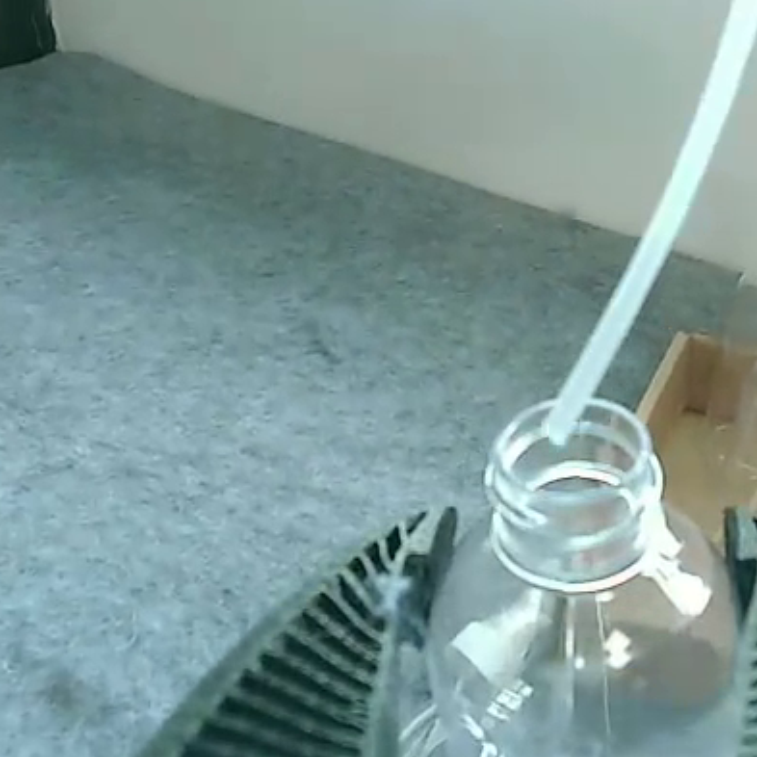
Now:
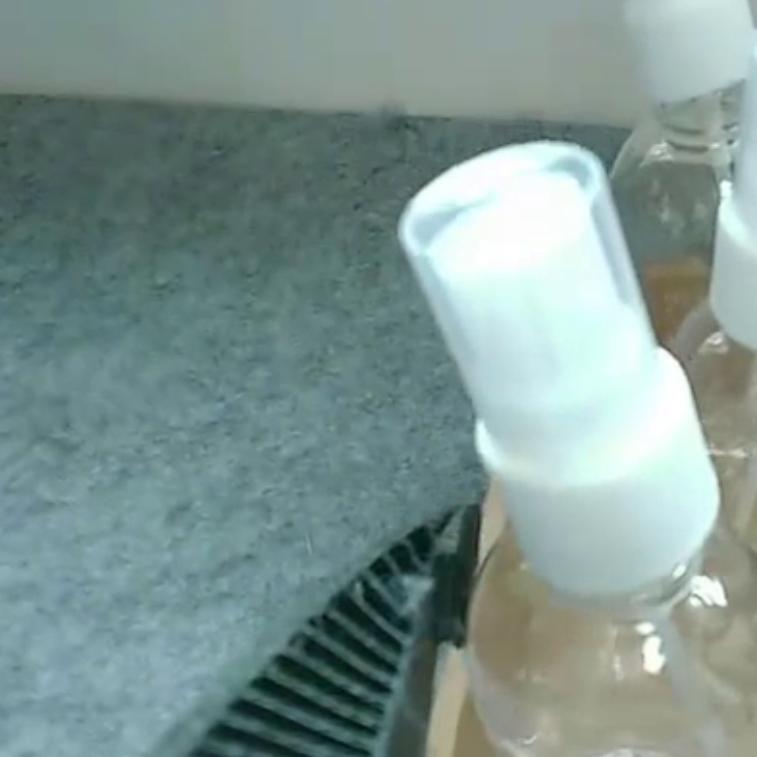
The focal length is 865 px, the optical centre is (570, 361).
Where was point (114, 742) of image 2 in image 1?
[361, 521]
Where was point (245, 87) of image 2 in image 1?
[469, 171]
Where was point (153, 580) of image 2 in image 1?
[388, 444]
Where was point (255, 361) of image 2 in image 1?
[460, 343]
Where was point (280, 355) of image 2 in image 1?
[477, 344]
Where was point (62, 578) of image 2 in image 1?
[330, 430]
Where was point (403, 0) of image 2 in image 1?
[603, 147]
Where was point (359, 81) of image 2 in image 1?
[552, 189]
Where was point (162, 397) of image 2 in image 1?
[398, 348]
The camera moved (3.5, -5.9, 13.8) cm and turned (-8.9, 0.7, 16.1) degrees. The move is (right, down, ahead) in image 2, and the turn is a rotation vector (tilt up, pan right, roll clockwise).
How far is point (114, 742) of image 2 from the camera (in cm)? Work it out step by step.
In image 1: (361, 521)
Lens distortion: small
With the camera's turn undone = (361, 521) rotated by (8.9, -0.7, -16.1) degrees = (388, 439)
Parallax in y = 439 - 742 = -303 px
Pixels from centre = 439 - 361 = 78 px
Depth = (focal length * move down - pixels from centre * move ahead) / parallax = (865 * (-5.9) - 78 * 13.8) / (-303) = (-5103.5 - 1076.4) / (-303) = -6179.9 / (-303) = 20.4 cm
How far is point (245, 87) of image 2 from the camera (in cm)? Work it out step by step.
In image 1: (469, 171)
Lens distortion: small
With the camera's turn undone = (469, 171) rotated by (8.9, -0.7, -16.1) degrees = (383, 65)
Parallax in x = 383 - 245 = 138 px
Pixels from centre = 383 - 570 = -187 px
Depth = (focal length * move right - pixels from centre * move ahead) / parallax = (865 * 3.5 - (-187) * 13.8) / 138 = (3027.5 - (-2580.6)) / 138 = 5608.1 / 138 = 40.6 cm
